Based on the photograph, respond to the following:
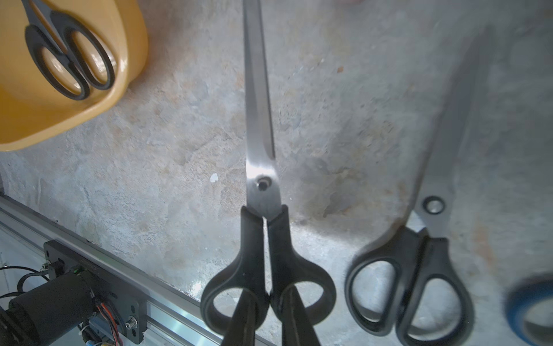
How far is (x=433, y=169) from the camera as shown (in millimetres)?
110

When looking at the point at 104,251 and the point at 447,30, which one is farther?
the point at 104,251

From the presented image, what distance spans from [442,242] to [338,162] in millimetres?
71

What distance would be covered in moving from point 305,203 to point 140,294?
234 millimetres

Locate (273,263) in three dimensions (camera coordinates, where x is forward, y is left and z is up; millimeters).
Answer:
(84, -2, -34)

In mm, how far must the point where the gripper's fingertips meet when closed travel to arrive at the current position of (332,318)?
91

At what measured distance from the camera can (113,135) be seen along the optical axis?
0.675 ft

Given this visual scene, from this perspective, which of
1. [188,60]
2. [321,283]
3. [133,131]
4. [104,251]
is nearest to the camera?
[321,283]

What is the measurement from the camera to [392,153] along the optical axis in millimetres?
116

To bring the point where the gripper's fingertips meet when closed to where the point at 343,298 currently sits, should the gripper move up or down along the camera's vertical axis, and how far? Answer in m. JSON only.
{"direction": "down", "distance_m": 0.033}

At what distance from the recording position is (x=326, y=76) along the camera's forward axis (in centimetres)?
12.1

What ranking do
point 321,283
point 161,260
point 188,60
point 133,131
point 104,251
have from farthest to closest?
1. point 104,251
2. point 161,260
3. point 133,131
4. point 188,60
5. point 321,283

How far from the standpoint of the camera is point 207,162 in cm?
16.7

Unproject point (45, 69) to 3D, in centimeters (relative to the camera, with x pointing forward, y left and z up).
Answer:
(17.1, 19.7, 9.1)

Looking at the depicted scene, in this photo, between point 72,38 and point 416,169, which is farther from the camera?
point 72,38

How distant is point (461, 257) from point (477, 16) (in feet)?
0.39

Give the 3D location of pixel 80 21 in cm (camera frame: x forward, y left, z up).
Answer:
(15.0, 14.6, 11.5)

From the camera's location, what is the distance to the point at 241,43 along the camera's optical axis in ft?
0.45

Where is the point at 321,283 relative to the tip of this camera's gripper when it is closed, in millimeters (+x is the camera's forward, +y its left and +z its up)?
(-8, -23, 7)

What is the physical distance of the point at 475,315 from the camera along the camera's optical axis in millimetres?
118

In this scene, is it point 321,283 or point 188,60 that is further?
point 188,60

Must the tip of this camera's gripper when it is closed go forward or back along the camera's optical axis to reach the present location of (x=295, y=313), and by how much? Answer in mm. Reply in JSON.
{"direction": "back", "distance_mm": 24}

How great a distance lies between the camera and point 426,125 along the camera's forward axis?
0.11 metres

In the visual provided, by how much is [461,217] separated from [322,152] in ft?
0.28

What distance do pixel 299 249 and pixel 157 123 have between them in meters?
0.16

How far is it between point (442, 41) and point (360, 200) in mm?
88

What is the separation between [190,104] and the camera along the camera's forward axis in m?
0.16
